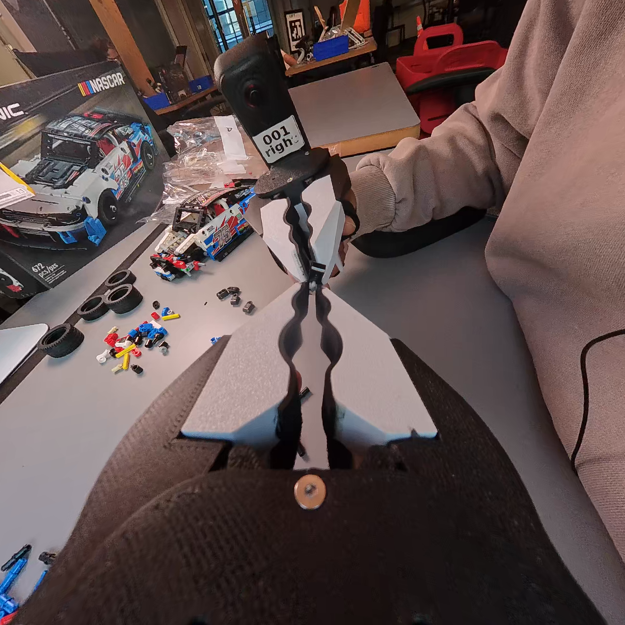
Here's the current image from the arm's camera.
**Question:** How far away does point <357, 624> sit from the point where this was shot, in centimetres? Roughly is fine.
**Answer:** 4

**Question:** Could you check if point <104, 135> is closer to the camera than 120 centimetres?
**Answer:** Yes

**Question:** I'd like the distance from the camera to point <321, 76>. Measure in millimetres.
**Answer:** 2295

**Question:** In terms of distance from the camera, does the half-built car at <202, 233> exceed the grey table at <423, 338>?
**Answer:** Yes

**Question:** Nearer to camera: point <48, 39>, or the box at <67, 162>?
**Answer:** box at <67, 162>

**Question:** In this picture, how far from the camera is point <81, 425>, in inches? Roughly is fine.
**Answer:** 10

